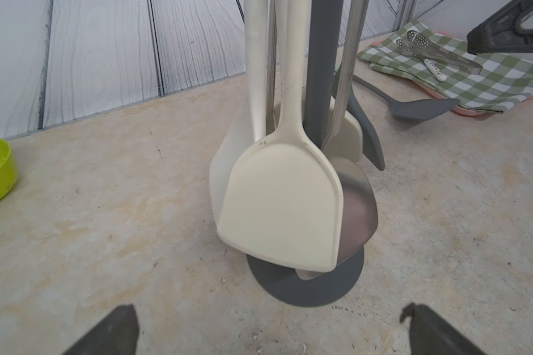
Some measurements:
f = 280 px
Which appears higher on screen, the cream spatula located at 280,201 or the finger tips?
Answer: The cream spatula located at 280,201
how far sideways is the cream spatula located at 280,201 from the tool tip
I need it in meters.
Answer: Right 0.013 m
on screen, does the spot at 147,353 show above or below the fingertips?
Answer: Below
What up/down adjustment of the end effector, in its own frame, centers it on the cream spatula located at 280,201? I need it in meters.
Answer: Down 0.032 m
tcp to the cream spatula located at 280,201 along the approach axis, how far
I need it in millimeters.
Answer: 105 mm
